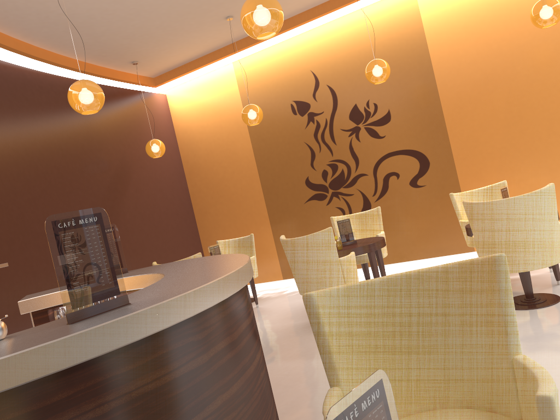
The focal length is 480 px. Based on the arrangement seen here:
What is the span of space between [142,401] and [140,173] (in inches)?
257

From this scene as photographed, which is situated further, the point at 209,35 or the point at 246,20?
the point at 209,35

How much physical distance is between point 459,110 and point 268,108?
9.76 ft

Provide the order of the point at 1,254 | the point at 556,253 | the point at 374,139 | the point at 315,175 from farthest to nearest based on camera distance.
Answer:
the point at 315,175 > the point at 374,139 > the point at 1,254 > the point at 556,253

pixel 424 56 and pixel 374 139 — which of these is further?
pixel 374 139

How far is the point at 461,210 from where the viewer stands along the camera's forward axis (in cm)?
598

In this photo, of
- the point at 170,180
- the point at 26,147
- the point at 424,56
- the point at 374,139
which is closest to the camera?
the point at 26,147

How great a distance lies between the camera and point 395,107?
277 inches

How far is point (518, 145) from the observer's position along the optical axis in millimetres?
6351

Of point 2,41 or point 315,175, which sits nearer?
point 2,41

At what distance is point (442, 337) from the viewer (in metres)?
1.84

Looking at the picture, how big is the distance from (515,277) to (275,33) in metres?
3.76

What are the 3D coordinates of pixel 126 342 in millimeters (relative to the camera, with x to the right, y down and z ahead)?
(-534, 460, 1689)

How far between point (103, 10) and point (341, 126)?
3.65m

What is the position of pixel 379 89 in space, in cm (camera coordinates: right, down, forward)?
(145, -176, 710)

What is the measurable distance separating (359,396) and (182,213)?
8009 millimetres

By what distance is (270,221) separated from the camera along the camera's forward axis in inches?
323

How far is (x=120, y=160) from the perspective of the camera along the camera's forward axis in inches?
297

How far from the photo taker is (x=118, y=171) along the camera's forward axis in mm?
7464

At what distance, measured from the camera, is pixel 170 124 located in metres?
8.84

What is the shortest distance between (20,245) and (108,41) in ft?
9.55

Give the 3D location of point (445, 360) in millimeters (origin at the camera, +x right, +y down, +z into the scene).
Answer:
(628, 570, 1835)

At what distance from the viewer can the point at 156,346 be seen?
6.00 ft
